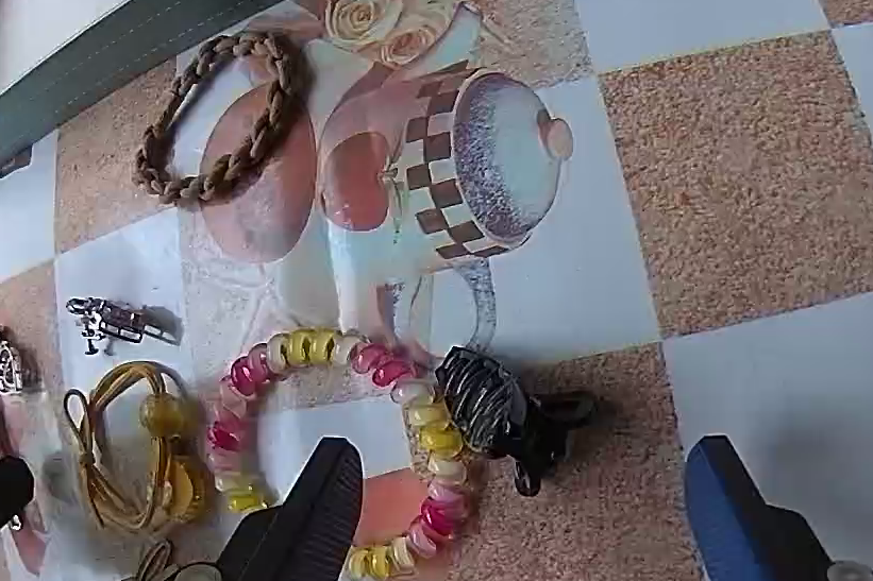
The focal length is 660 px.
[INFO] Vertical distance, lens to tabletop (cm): 14.9
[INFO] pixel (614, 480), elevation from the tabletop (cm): 0.0
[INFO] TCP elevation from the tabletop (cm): 1.9
